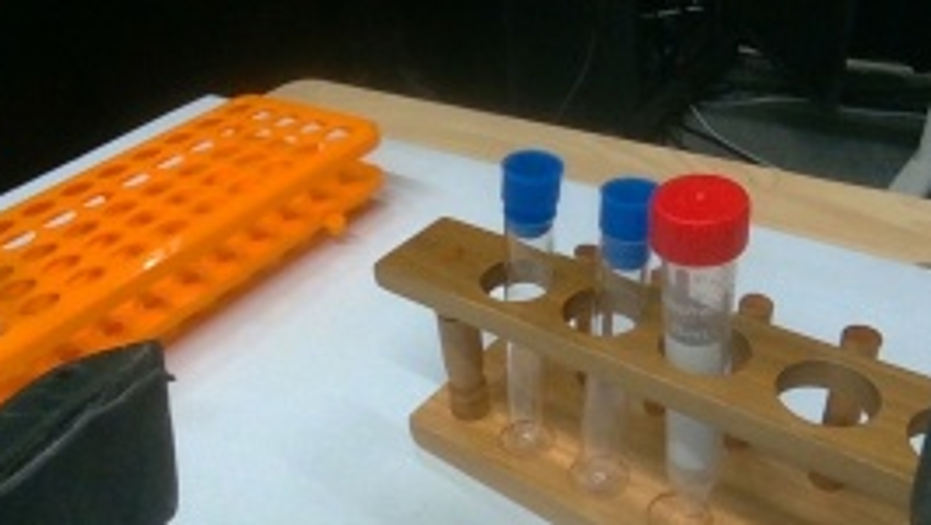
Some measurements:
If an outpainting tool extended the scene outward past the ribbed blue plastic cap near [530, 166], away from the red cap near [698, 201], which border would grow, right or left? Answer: left
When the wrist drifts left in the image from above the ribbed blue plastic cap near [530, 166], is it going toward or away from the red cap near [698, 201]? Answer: away from
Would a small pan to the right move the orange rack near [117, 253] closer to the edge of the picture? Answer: yes
